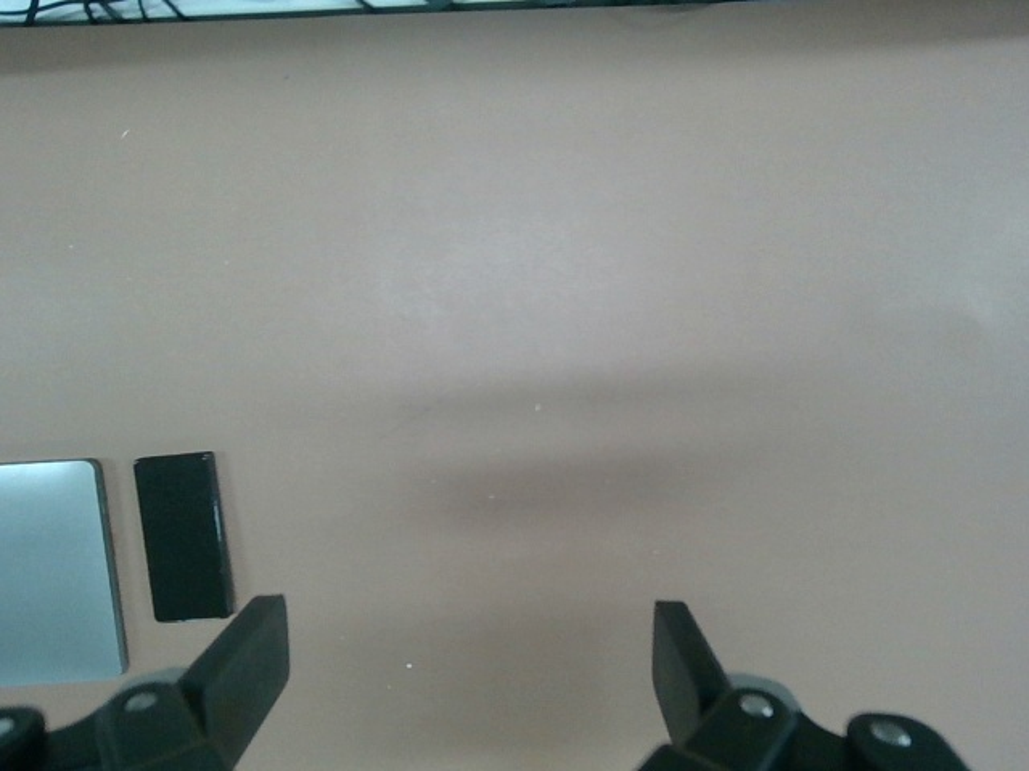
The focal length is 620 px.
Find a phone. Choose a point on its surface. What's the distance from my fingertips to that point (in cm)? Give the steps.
Where the fingertips would meet: at (477, 614), depth ≈ 16.4 cm
Phone: at (182, 535), depth ≈ 57.3 cm
Ahead = object depth − fingertip depth = 57.3 − 16.4 = 40.9 cm
Right of the fingertips ≈ -30.1 cm
Down from the fingertips ≈ 7.7 cm
Straight-line distance = √(ahead² + right² + down²) = √(40.9² + (-30.1)² + 7.7²) = 51.4 cm
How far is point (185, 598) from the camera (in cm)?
57.9
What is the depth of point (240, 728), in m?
0.124
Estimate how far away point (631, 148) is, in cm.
54.0
